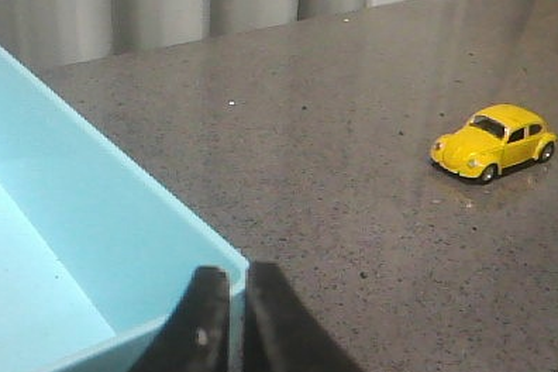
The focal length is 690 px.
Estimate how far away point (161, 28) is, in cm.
77.8
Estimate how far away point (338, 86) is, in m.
0.67
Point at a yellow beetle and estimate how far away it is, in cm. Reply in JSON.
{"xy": [505, 135], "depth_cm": 51.7}
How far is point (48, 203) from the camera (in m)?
0.39
